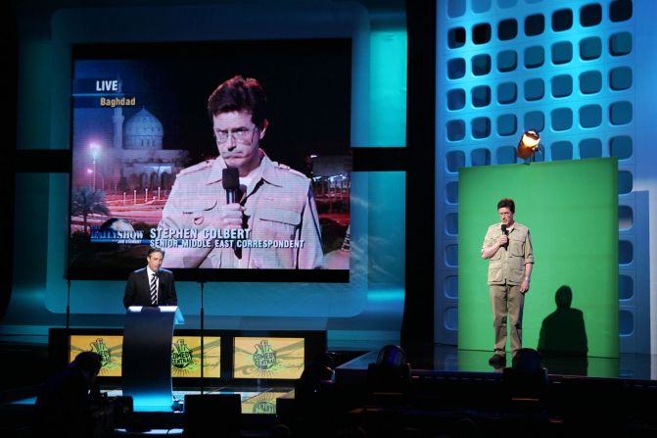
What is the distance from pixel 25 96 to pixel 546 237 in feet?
25.3

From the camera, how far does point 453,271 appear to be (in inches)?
414

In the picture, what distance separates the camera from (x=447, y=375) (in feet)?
23.8

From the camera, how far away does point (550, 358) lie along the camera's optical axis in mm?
8672

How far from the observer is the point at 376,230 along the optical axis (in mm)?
11742

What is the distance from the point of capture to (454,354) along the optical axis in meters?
9.00

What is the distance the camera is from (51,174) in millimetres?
12203

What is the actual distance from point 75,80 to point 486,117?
5.64 meters

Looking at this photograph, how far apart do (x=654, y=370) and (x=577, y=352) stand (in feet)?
4.70

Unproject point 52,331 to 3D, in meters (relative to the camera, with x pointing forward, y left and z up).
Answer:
(9.85, 3.21, -1.31)

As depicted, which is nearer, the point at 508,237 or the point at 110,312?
the point at 508,237

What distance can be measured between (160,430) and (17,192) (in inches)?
233

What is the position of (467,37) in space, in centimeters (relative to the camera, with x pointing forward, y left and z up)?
(1052, -173, 225)

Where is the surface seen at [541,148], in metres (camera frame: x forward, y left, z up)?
(9.86, -2.48, 0.82)

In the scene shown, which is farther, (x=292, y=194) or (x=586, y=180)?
(x=292, y=194)

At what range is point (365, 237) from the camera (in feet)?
38.0

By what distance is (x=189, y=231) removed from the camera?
453 inches

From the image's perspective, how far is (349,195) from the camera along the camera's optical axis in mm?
11344

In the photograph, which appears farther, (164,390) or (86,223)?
(86,223)

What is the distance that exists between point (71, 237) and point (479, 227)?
5.65 meters

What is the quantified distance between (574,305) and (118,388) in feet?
16.6
